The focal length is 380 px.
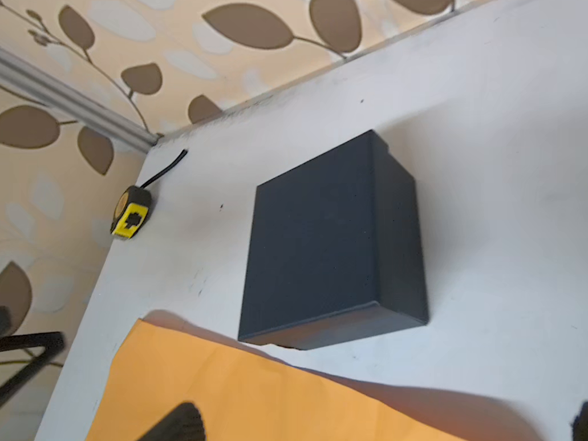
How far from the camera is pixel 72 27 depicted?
64.2cm

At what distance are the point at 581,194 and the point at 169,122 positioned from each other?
734mm

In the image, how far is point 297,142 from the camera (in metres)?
0.491

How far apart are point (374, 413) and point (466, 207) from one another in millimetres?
164

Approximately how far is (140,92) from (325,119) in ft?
1.363

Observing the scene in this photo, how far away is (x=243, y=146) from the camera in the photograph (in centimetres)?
58.3

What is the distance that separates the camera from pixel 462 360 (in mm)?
250

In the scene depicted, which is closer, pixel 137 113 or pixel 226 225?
pixel 226 225

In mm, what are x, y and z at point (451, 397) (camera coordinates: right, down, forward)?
(108, 113, 247)

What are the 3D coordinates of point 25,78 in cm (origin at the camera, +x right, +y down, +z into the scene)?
(-44.0, -22.8, 77.5)

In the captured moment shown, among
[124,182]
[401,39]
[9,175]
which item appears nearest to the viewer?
[401,39]

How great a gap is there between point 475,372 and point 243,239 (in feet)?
1.040

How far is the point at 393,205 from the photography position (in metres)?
0.279

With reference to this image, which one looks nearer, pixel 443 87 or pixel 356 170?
pixel 356 170

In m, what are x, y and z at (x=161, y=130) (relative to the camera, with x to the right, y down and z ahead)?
(-0.249, -0.169, 0.843)

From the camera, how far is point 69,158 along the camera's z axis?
2.725ft

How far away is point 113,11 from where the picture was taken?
58.5 centimetres

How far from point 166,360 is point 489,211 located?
401 millimetres

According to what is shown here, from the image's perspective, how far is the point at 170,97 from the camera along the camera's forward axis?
73.1 centimetres

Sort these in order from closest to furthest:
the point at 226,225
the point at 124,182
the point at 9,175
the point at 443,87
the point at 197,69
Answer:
the point at 443,87 < the point at 226,225 < the point at 197,69 < the point at 9,175 < the point at 124,182

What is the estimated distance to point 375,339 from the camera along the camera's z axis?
307 mm

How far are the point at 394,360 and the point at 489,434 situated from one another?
0.268 feet

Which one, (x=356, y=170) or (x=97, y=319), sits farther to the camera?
(x=97, y=319)
